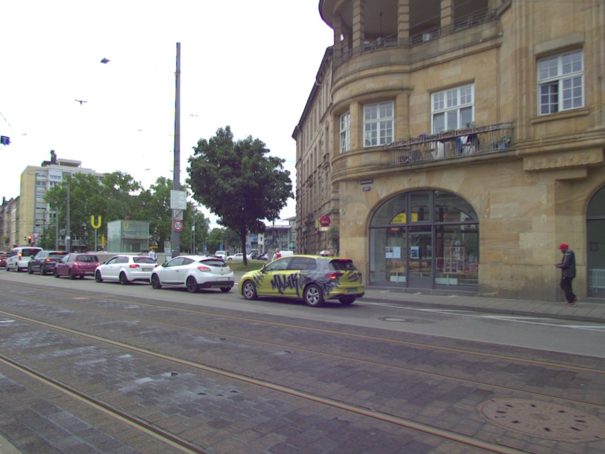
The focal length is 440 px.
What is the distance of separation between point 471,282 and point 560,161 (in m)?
5.97

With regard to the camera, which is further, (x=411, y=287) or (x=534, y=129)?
(x=411, y=287)

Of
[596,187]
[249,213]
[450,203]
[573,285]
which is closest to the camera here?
[573,285]

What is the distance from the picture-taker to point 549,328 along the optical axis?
9050 millimetres

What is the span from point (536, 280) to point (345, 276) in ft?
20.7

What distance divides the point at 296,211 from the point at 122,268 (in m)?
33.9

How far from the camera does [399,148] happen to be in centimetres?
1706

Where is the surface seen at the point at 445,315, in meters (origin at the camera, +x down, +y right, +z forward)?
(2.14, 3.56, 11.11)

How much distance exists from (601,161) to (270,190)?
2672 cm

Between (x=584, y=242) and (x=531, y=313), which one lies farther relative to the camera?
(x=584, y=242)

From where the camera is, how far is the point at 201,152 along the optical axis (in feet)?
120

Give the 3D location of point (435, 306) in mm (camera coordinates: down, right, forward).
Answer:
(2291, 3913, 13163)

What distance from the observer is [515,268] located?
14.3m

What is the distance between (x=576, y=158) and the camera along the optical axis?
13.3m

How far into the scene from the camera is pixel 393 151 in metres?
17.2

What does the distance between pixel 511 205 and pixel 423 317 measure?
6.11 m

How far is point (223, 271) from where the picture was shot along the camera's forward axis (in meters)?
16.3

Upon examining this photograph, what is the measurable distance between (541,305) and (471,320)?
3829 millimetres

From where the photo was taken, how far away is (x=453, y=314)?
11.2m

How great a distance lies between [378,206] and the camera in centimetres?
1762

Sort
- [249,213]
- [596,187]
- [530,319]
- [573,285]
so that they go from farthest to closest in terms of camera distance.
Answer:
[249,213]
[596,187]
[573,285]
[530,319]

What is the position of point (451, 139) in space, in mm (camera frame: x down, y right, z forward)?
(-3025, 5302, 16132)

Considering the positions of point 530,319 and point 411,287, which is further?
point 411,287
